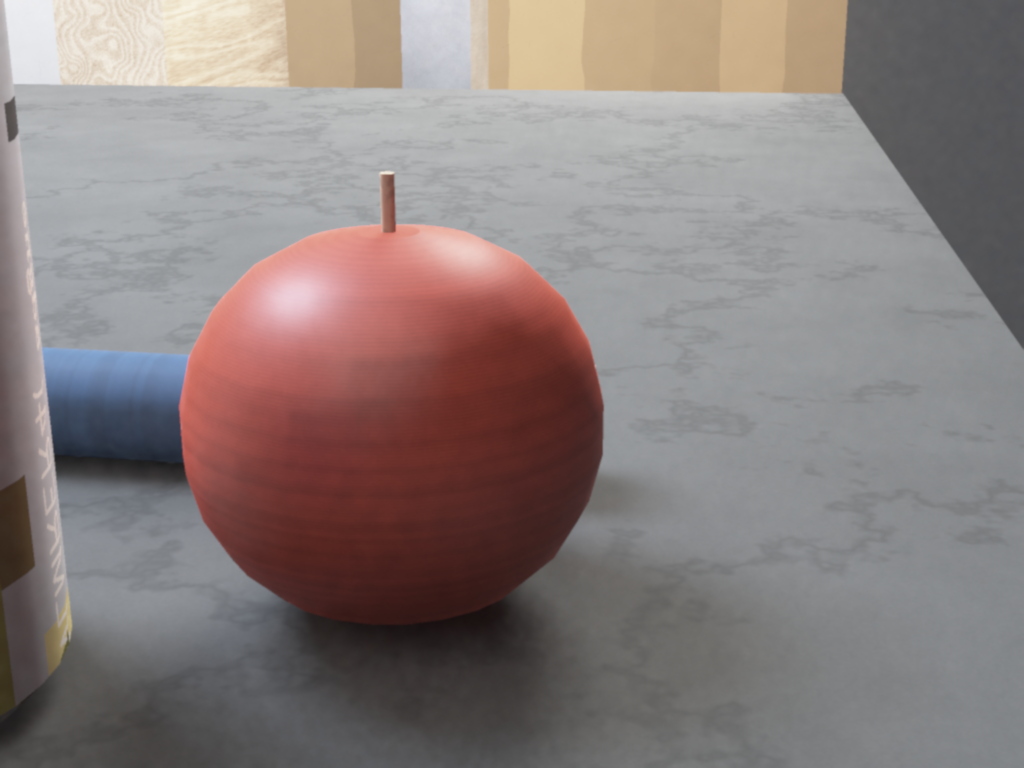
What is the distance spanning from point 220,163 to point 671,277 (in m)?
0.309

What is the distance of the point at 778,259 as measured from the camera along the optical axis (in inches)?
20.92

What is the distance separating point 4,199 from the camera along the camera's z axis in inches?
8.42

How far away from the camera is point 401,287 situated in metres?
0.235

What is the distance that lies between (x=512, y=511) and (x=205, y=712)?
59mm

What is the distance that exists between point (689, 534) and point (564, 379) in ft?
0.237

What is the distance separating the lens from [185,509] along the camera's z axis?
1.032ft

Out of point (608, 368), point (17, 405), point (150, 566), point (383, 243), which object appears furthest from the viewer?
point (608, 368)

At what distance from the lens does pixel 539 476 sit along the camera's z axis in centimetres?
23.8

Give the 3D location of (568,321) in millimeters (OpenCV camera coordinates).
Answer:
(10, -11, 252)

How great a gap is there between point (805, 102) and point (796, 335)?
1.775 feet

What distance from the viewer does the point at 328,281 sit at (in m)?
0.238

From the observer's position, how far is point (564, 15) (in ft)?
9.816

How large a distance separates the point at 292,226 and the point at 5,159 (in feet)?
1.232

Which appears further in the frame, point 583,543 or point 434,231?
point 583,543

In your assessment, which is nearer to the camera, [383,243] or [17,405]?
[17,405]

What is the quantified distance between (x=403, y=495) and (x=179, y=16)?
4.443ft

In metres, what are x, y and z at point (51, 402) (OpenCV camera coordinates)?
(-0.103, 0.004, 0.329)

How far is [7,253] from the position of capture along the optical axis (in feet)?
0.706

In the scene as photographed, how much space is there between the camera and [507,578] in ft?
0.809

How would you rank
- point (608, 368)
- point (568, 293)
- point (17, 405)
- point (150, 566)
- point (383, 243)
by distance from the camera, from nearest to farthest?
point (17, 405), point (383, 243), point (150, 566), point (608, 368), point (568, 293)

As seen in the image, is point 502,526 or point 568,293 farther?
point 568,293

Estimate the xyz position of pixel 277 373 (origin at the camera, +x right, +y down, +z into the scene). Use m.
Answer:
(-0.037, -0.002, 0.231)
